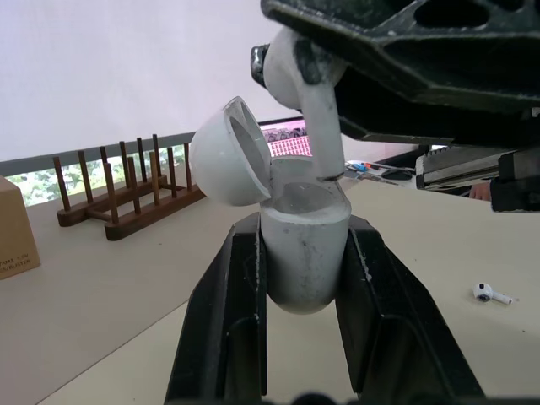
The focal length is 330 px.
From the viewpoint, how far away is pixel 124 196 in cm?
49.6

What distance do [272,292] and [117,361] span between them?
0.666 feet

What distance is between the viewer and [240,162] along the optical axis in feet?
0.207

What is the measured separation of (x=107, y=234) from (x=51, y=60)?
441mm

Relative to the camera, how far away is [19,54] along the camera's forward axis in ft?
1.910

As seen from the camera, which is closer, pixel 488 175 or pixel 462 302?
pixel 488 175

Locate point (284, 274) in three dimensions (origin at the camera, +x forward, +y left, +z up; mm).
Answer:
(74, -3, -16)

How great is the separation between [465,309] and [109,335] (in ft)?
0.949

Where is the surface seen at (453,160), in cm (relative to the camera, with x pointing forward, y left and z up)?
(10.9, -6.0, 1.4)

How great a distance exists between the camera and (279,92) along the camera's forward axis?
6.7 centimetres

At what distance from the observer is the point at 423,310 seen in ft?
0.204

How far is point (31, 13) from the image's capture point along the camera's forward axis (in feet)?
1.921

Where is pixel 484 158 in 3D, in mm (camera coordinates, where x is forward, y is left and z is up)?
(96, -62, 13)

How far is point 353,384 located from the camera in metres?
0.069

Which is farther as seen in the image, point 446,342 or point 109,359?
point 109,359

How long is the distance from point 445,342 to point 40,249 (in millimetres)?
429

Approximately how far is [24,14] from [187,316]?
0.749 meters

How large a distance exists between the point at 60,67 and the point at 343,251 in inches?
29.47

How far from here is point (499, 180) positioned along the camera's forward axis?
86mm

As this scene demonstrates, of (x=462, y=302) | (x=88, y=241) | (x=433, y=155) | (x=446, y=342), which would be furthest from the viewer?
(x=88, y=241)

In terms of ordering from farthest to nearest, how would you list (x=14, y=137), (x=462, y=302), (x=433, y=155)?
(x=14, y=137)
(x=462, y=302)
(x=433, y=155)

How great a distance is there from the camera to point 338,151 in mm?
62

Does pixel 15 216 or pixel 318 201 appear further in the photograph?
pixel 15 216
